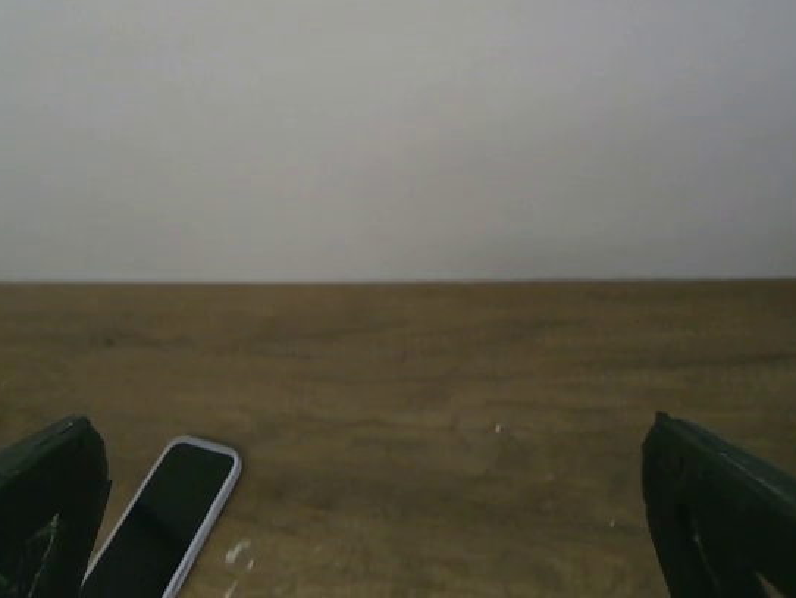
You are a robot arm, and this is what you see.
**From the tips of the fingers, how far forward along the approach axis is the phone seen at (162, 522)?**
Along the gripper's pointing direction, the phone seen at (162, 522) lies ahead of the fingertips by 0.243 metres.

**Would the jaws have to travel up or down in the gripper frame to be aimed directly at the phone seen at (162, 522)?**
For pointing at the phone seen at (162, 522), the required vertical shift in the end effector's frame is down.

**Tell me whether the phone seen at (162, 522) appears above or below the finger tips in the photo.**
In the photo, the phone seen at (162, 522) is below the finger tips.

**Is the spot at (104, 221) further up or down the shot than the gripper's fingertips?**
In the shot, the spot at (104, 221) appears further up.

